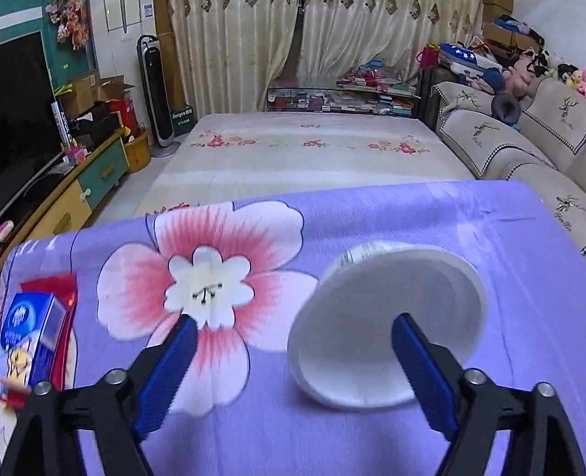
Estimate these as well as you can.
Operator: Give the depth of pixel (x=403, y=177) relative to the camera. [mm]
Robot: About 1299 mm
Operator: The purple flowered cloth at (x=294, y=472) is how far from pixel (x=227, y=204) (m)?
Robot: About 0.183 m
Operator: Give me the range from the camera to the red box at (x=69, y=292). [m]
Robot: About 0.168 m
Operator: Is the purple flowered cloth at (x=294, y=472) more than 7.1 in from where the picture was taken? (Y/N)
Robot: N
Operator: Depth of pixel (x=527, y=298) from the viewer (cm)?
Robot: About 16.8 cm
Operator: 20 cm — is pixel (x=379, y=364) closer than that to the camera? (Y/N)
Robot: Y
